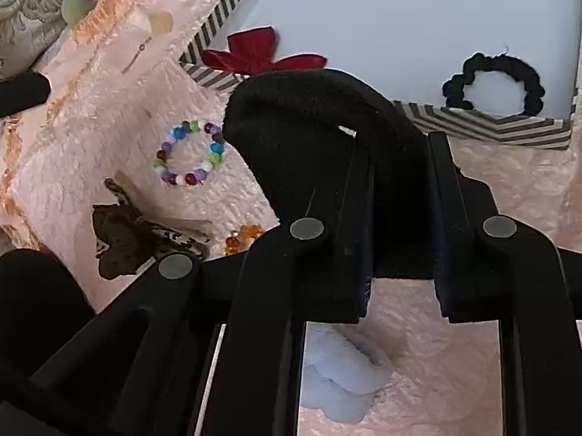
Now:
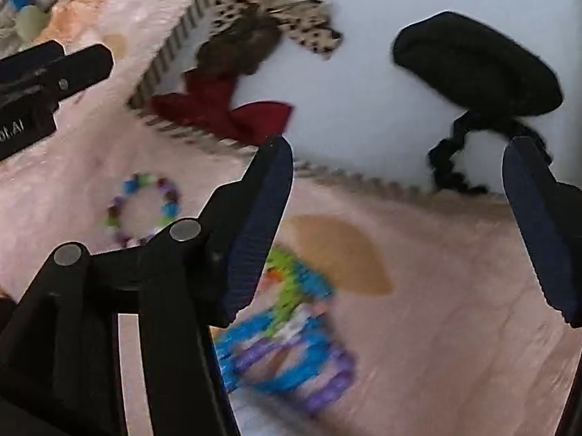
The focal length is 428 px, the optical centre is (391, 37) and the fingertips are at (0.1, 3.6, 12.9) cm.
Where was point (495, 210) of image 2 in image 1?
[500, 124]
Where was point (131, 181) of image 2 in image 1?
[180, 128]
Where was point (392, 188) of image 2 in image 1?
[410, 107]
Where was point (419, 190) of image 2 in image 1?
[433, 107]
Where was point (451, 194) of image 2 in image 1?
[461, 111]
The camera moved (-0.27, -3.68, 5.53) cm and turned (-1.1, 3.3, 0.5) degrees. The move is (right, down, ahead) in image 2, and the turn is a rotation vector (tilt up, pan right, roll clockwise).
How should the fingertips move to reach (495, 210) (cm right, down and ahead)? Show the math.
Match in image 1: (500, 124)
Lens distortion: too large to triangulate
Estimated depth: about 20.0 cm
Right of the camera: about 5.3 cm
Down from the camera: about 8.8 cm
From the fingertips = (right, down, depth) - fingertips = (5.3, 8.8, 20.0) - (0.1, 3.6, 12.9) = (5.2, 5.2, 7.1) cm
Would the fingertips close on that exact spot? no
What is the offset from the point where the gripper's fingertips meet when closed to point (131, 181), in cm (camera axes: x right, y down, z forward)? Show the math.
Match in image 1: (180, 128)
Lens distortion: too large to triangulate
Estimated depth: about 27.7 cm
Right of the camera: about -20.4 cm
Down from the camera: about 11.3 cm
From the fingertips = (right, down, depth) - fingertips = (-20.4, 11.3, 27.7) - (0.1, 3.6, 12.9) = (-20.5, 7.7, 14.8) cm
Would the fingertips close on that exact spot? no
